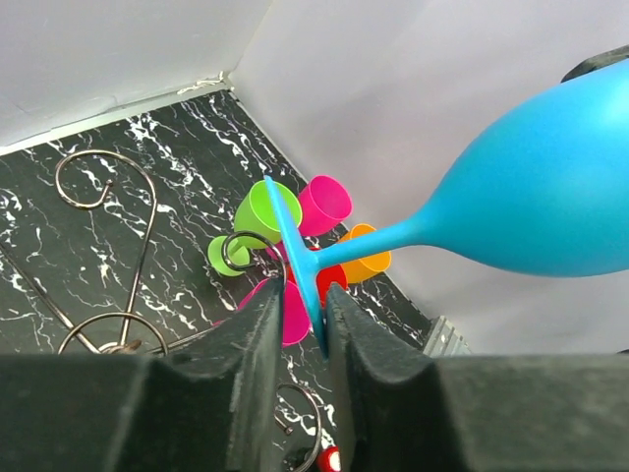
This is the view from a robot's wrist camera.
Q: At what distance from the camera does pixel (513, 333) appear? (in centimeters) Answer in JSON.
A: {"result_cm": 81.2}
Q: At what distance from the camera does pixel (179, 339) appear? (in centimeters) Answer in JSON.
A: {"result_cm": 54.2}
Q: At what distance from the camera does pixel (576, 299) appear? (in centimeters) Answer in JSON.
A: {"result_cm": 70.7}
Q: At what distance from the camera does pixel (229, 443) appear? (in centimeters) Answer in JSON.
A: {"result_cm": 5.7}
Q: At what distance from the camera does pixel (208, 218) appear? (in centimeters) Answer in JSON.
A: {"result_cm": 66.8}
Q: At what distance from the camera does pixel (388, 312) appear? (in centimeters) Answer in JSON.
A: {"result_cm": 80.9}
